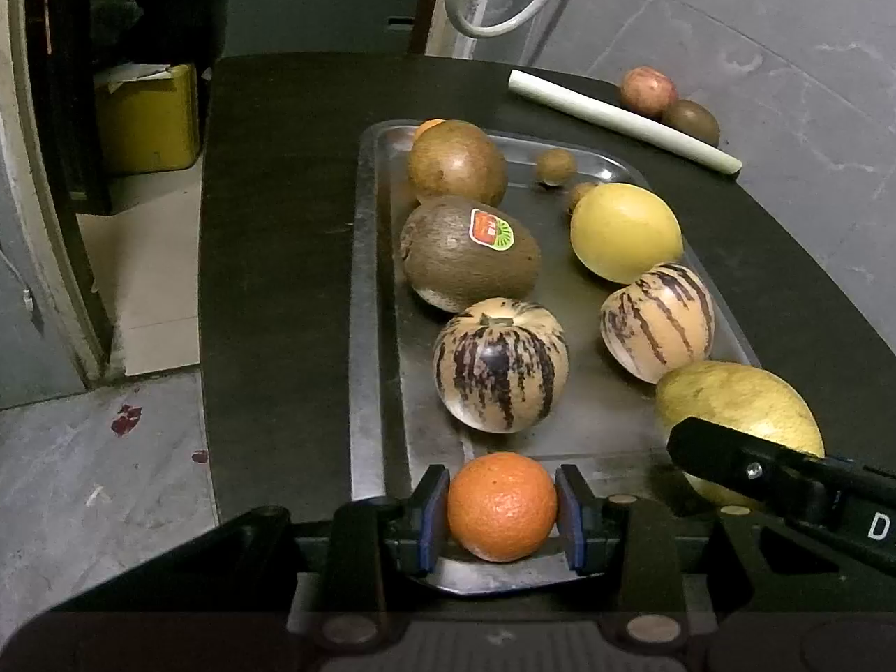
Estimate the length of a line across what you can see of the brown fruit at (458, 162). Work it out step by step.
True span: about 5.2 cm
Edges: (407, 159), (505, 165)
Span in pixels = sqrt((505 - 407)^2 + (165 - 159)^2) = 98 px
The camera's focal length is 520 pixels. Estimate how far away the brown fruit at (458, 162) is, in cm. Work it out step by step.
Depth = focal length * true span / span in pixels = 520 * 5.2 / 98 = 27.6 cm
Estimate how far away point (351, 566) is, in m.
0.081
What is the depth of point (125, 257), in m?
1.123
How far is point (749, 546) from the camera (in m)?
0.081
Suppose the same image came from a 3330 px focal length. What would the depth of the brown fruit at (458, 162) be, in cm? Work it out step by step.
Depth = focal length * true span / span in pixels = 3330 * 5.2 / 98 = 176.7 cm
